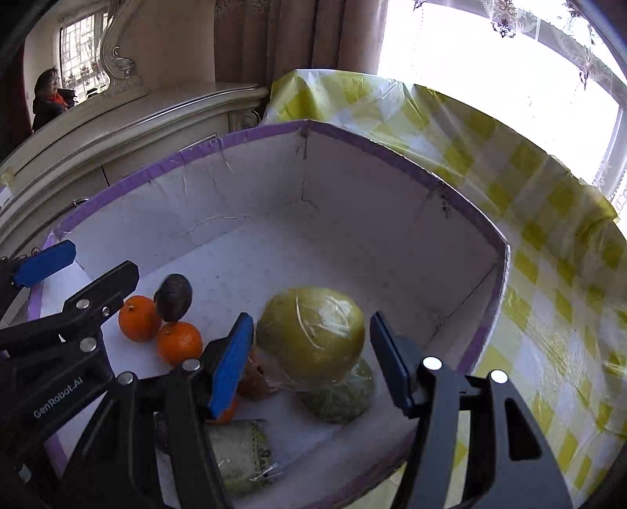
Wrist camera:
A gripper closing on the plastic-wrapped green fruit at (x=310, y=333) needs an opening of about 2 in.
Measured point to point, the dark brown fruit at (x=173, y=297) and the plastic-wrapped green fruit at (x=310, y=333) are 4 in apart.
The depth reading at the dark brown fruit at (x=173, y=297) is 6 in.
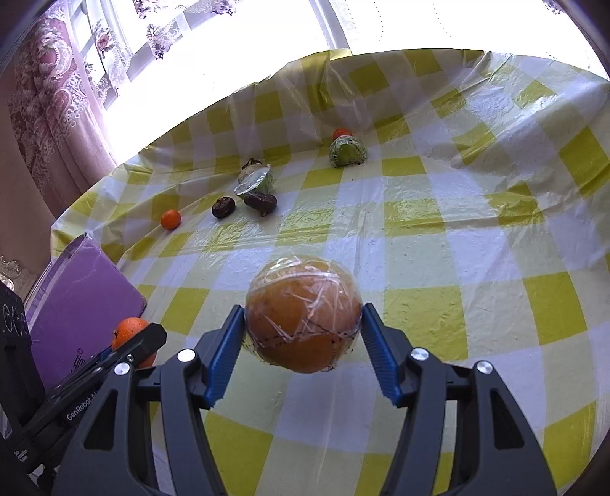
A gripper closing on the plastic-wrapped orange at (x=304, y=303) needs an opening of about 2 in.
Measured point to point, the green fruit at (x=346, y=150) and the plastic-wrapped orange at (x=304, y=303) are 11 in apart.
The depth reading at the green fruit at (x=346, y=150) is 12 in.
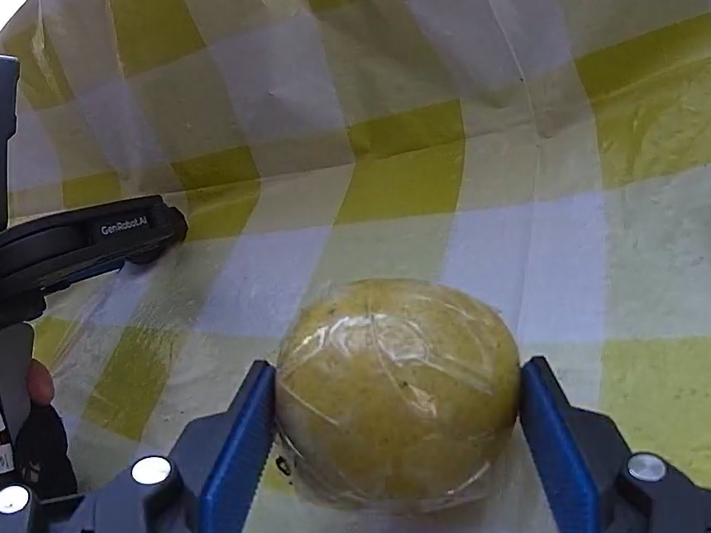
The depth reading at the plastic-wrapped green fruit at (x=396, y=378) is 4 in.
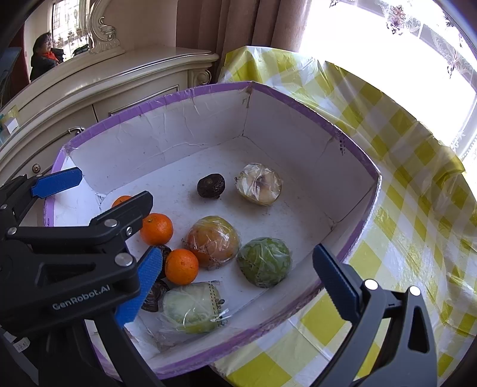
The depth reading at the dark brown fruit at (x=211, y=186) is 9 in.
